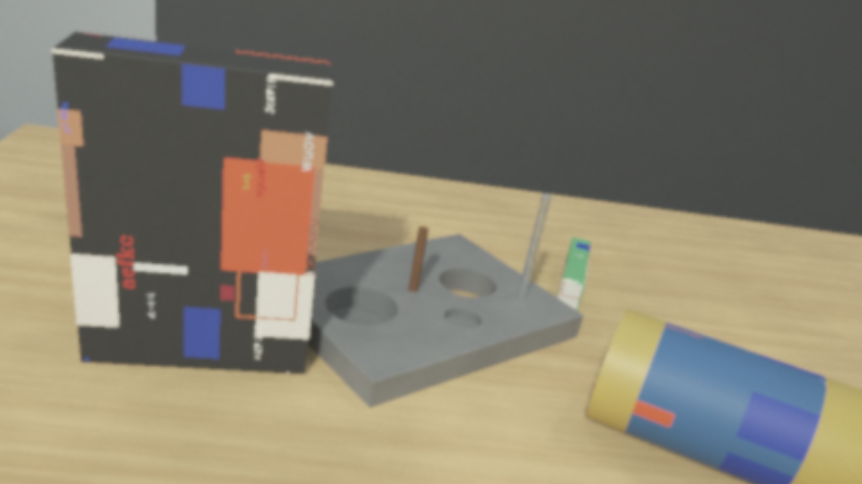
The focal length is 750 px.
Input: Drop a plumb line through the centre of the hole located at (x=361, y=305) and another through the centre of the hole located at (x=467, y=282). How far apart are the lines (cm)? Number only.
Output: 5.9
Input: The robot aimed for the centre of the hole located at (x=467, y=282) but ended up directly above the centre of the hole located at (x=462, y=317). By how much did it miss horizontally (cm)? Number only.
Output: 3.3
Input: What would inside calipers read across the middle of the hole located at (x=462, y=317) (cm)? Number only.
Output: 1.7
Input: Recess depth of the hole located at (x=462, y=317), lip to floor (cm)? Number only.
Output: 0.4
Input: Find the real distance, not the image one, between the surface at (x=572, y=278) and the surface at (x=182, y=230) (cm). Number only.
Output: 18.8
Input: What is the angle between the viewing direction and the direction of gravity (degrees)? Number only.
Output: 65
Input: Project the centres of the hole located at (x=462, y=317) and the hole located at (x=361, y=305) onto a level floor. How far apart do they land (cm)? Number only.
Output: 4.4
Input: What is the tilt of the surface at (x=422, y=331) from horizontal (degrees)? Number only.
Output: 0
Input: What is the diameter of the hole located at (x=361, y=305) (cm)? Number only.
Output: 3.2
